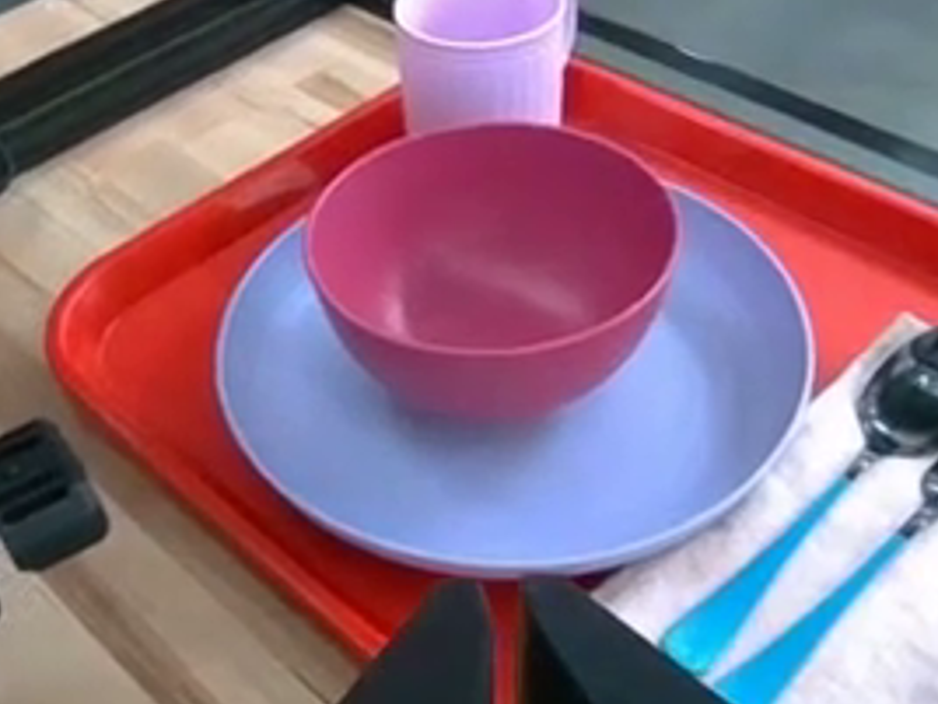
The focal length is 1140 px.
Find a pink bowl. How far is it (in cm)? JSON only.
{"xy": [491, 232], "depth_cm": 50.8}
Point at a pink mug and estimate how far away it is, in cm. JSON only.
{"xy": [484, 15], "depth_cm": 58.4}
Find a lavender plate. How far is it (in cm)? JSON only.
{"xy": [579, 492], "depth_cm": 46.0}
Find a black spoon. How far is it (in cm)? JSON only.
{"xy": [918, 401], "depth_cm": 45.7}
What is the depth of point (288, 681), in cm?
42.0
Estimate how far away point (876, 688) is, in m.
0.390
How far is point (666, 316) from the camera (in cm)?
52.5
